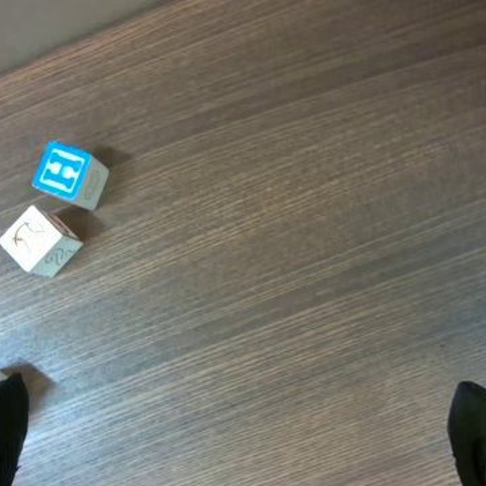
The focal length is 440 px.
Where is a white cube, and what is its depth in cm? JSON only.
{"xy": [37, 240], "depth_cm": 26.0}
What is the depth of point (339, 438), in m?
0.253
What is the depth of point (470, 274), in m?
0.261
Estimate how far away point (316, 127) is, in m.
0.287
